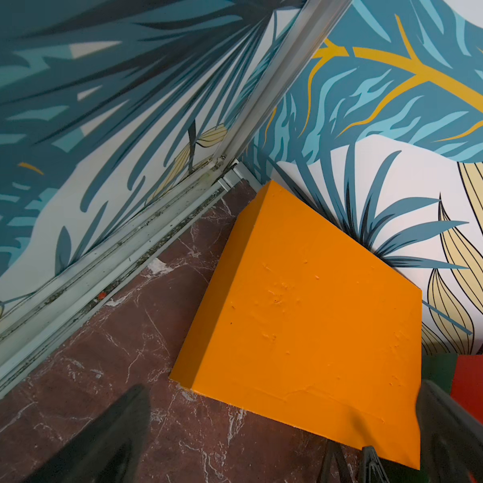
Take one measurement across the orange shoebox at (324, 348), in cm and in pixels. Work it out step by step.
Real size ≈ 25.3 cm
Edge pixels: (292, 425), (367, 250)
Size in pixels = √((367 - 292)² + (425 - 250)²) = 190 px
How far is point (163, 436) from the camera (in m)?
0.319
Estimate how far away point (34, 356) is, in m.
0.294
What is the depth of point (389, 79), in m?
0.321
